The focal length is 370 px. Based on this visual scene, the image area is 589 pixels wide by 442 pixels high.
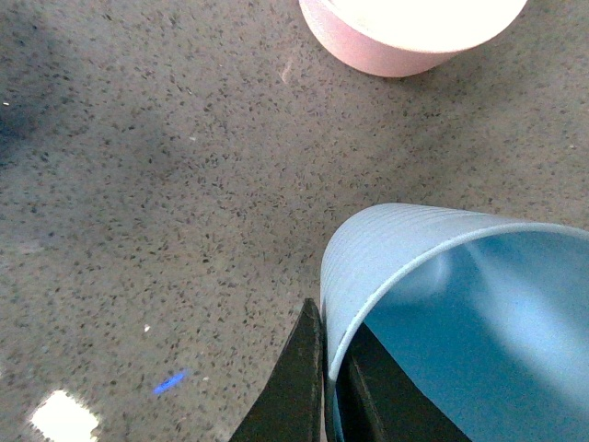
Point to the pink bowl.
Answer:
[405,38]

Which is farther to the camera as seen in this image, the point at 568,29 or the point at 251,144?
the point at 568,29

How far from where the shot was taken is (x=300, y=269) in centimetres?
18.1

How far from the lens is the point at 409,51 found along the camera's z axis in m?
0.156

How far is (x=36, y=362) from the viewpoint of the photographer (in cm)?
15.6

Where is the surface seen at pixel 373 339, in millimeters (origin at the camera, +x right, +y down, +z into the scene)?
(17, 25, 80)

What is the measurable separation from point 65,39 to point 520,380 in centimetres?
23.8

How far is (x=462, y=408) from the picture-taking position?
0.121 meters

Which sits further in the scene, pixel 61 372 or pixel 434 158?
pixel 434 158

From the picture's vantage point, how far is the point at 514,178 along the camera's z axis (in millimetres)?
208

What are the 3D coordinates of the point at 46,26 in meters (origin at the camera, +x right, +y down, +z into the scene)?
(-0.120, -0.096, 0.175)

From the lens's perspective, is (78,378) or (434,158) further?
(434,158)

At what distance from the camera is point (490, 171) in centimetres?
20.6

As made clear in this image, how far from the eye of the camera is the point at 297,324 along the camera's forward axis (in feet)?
0.282

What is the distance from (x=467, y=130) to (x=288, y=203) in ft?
0.369

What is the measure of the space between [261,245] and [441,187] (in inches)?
4.05

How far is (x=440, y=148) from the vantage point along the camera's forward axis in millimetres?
203

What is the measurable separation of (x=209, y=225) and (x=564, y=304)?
0.462ft
